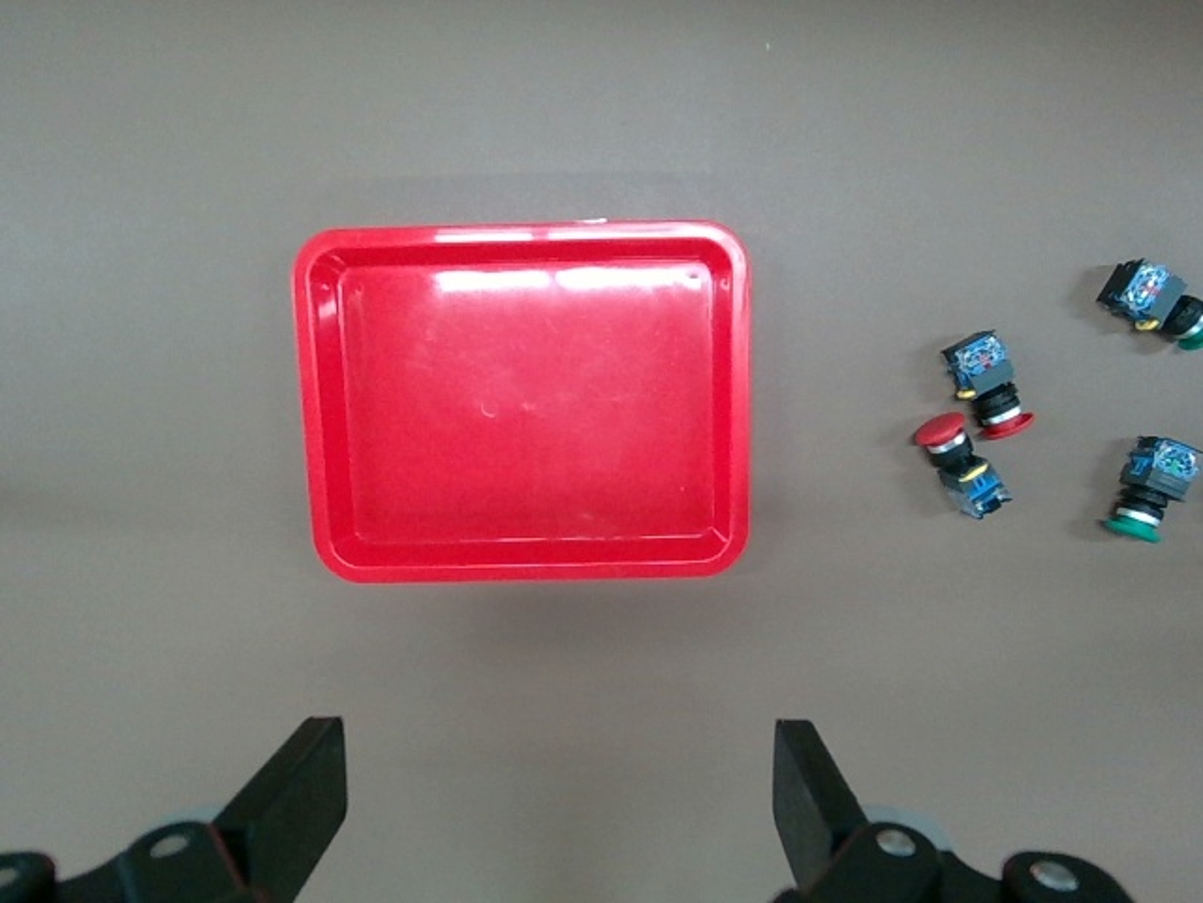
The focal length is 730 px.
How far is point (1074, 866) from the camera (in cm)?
9.5
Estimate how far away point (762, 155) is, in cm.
53.9
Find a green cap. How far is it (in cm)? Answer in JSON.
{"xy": [1121, 525], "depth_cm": 56.3}
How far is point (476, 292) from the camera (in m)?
0.552
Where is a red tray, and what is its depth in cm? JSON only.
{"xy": [523, 394], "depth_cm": 56.4}
